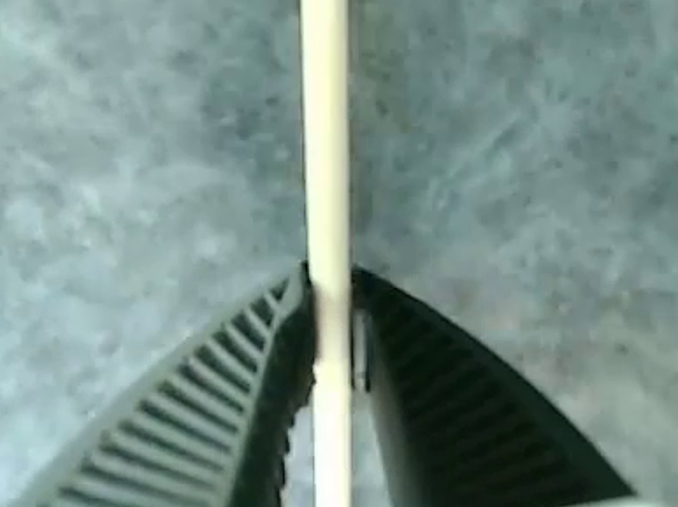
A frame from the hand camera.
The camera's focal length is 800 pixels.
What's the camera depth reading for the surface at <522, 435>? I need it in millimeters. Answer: About 94 mm from the camera.
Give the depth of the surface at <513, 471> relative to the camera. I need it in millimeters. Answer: Maybe 89 mm.
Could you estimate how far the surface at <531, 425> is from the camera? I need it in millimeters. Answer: About 96 mm from the camera.
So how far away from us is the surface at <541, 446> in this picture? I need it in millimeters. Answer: Estimated at 93 mm.
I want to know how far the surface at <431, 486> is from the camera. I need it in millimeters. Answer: Maybe 90 mm.
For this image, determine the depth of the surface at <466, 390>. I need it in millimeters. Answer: The surface at <466, 390> sits about 103 mm away.
